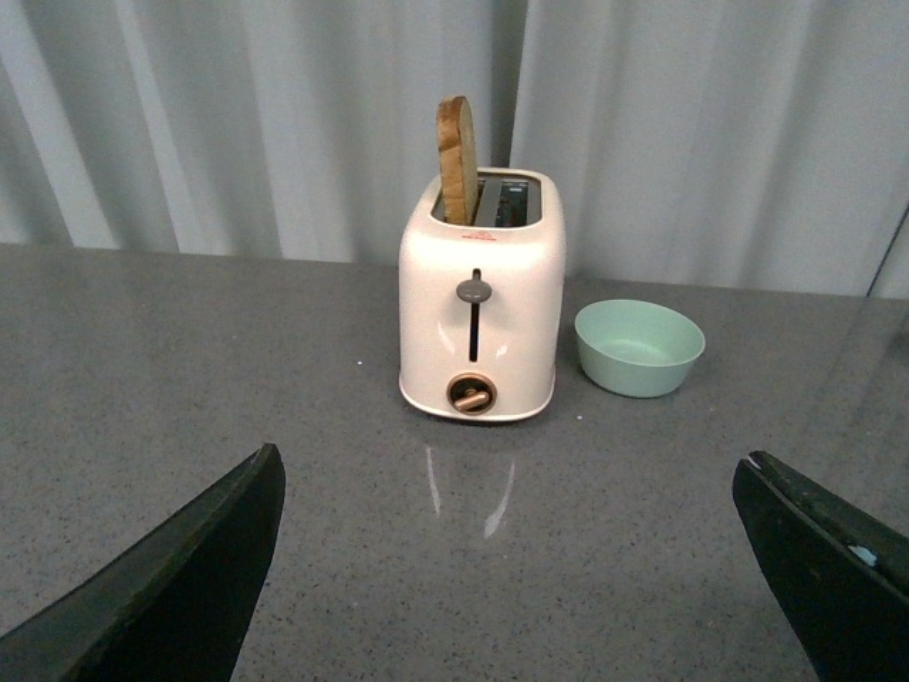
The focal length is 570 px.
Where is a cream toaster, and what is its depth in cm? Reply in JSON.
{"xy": [480, 283], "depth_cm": 38.4}
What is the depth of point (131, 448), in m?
0.452
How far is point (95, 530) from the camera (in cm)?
38.2
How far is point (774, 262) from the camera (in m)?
0.700
